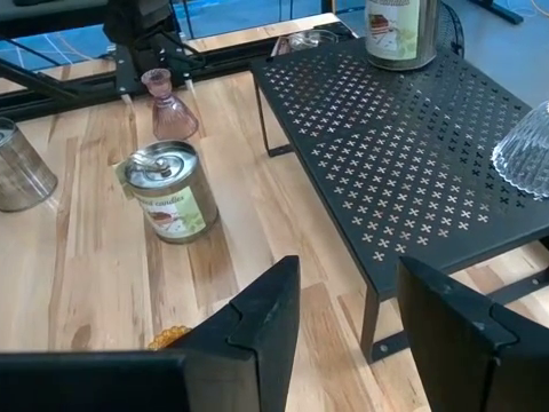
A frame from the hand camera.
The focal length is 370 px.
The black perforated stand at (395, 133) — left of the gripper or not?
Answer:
Nope
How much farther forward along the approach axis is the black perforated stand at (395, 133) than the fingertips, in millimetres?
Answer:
Approx. 223 mm.
